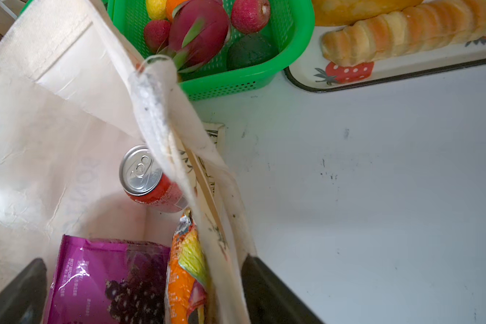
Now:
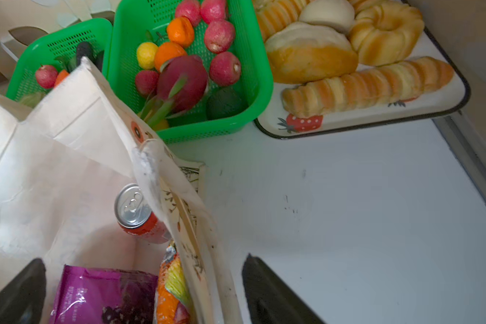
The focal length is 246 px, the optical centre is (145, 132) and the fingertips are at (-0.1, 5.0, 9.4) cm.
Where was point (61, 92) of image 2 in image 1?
[38, 12]
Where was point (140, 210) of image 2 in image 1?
[149, 175]
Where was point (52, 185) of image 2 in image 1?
[49, 148]
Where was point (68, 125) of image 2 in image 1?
[53, 62]
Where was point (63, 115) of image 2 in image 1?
[44, 48]
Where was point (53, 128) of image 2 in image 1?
[33, 67]
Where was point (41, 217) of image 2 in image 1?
[38, 184]
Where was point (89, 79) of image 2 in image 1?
out of view
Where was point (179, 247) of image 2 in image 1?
[199, 215]
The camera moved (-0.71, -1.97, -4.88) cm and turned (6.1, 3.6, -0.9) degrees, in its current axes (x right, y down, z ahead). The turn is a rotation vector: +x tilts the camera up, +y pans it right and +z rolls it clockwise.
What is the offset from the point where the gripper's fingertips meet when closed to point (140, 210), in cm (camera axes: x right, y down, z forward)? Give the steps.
Same point in image 1: (149, 175)
Lens distortion: small
Corrected for the turn = (149, 175) rotated by (-6.1, -3.6, 0.9) degrees = (133, 203)
Disparity in x = 133 − 140 = -7 px, too small to triangulate
Depth by eye ≈ 31.0 cm
Right of the camera ≈ -0.5 cm
Down from the camera ≈ 9.2 cm
Offset = (right, down, depth) − fingertips = (-0.5, 9.2, 31.0) − (-0.1, 5.0, 9.4) = (-0.4, 4.2, 21.6) cm
If I closed now, would that point be between the fingertips? no
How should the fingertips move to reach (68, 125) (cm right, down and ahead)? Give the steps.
Same point in image 1: (53, 62)
Lens distortion: small, but non-square pixels can throw off triangulation
Depth by eye ≈ 22.1 cm
Right of the camera = (x − centre x) × depth / focal length = (68 − 145) × 22.1 / 246 = -6.9 cm
Down from the camera = (y − centre y) × depth / focal length = (125 − 132) × 22.1 / 246 = -0.6 cm
Offset = (right, down, depth) − fingertips = (-6.9, -0.6, 22.1) − (-0.1, 5.0, 9.4) = (-6.8, -5.6, 12.7) cm
If I closed now, would that point be between the fingertips? no
